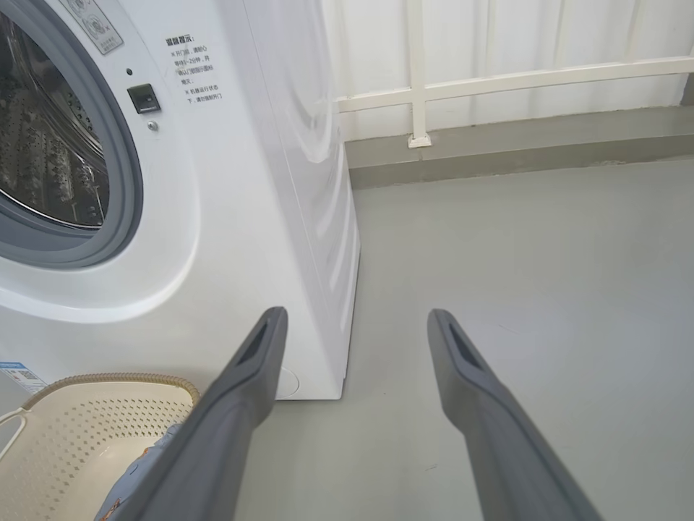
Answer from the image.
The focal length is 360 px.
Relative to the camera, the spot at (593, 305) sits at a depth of 0.607 m.
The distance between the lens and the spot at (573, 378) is 0.508 m.
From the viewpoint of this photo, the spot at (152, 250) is 0.398 m away.
